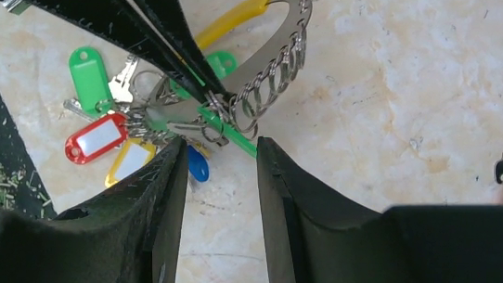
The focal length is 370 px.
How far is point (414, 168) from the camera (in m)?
0.285
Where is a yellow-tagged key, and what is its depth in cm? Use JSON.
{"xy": [135, 152], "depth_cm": 25.9}
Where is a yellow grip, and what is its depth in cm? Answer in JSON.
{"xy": [228, 19], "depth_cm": 24.3}
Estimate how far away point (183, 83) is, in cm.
15.2
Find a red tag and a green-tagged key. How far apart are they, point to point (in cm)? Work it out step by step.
Red tag: pixel (107, 133), depth ≈ 25.4 cm
Green-tagged key: pixel (86, 64), depth ≈ 24.9 cm
Difference in the image plane ≈ 4.9 cm
Depth difference = 25.4 - 24.9 = 0.5 cm
Distance = √(difference in the image plane² + depth difference²) = √(4.9² + 0.5²) = 4.9 cm
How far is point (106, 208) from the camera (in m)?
0.077
